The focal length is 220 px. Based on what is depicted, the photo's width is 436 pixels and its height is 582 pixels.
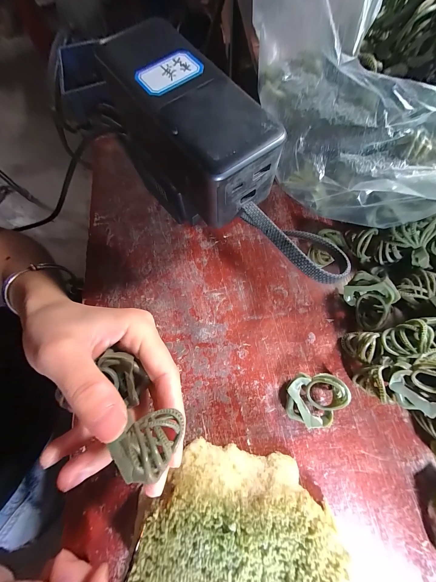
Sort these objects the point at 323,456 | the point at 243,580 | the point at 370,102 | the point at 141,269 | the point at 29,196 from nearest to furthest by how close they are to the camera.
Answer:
the point at 243,580, the point at 370,102, the point at 323,456, the point at 141,269, the point at 29,196

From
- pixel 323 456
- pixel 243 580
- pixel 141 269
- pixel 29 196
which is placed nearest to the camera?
pixel 243 580

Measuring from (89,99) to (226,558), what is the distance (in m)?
0.99

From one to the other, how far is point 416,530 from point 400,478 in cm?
2.8

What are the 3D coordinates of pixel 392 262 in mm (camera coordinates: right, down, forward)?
(143, -24, 181)

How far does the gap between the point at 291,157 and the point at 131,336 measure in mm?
171

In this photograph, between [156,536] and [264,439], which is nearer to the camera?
[156,536]

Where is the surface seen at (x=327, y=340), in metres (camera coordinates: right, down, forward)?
(0.089, 0.040, 0.179)

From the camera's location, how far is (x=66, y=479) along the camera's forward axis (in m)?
0.10

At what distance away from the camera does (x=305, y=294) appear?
0.623 ft

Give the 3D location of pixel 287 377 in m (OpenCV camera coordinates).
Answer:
(0.054, 0.067, 0.172)

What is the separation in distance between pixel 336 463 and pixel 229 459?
7.6 cm

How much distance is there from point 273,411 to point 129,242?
18.8 centimetres

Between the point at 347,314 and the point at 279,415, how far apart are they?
98mm

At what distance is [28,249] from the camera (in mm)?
243

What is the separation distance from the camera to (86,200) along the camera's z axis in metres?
1.09

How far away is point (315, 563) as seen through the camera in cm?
10.8

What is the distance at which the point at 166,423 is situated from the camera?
0.10 metres

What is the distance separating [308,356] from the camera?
17.6 cm

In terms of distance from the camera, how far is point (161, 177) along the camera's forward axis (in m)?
0.17

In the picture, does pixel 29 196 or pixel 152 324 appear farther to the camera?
pixel 29 196

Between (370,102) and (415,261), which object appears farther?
(415,261)

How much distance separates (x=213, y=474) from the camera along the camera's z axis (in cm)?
13.3
